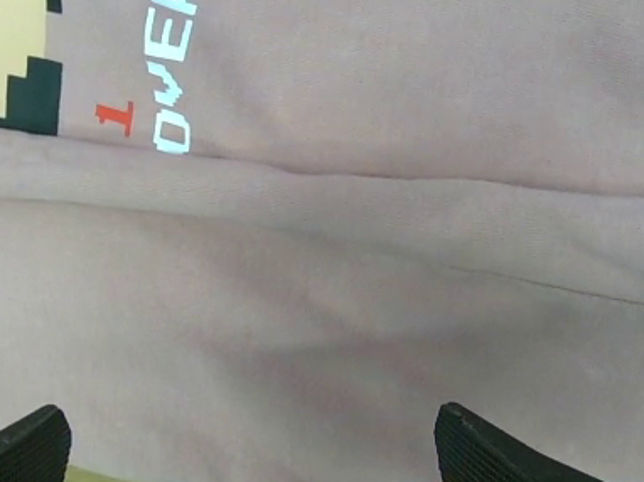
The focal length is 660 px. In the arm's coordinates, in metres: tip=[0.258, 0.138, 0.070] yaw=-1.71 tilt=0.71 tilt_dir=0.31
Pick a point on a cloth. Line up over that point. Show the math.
Cloth: at (368, 176)
Spot straight below the gripper: (320, 354)
Error right in the picture ≈ 0.014 m
Error up in the picture ≈ 0.052 m
Picture right, in the arm's axes = (cos(yaw), sin(yaw)) = (cos(-1.71), sin(-1.71)) = (-0.139, -0.990)
Picture up, in the arm's axes = (-sin(yaw), cos(yaw)) = (0.990, -0.139)
Move = error right × picture right + error up × picture up = 0.014 × (-0.139, -0.990) + 0.052 × (0.990, -0.139) = (0.050, -0.021) m
Goal = tip + move = (0.258, 0.138) + (0.050, -0.021) = (0.308, 0.117) m
Length of the move = √(0.050² + (-0.021)²) = 0.054 m
Lined up to begin with (within 0.02 m)? 0.054 ≥ 0.02, so no
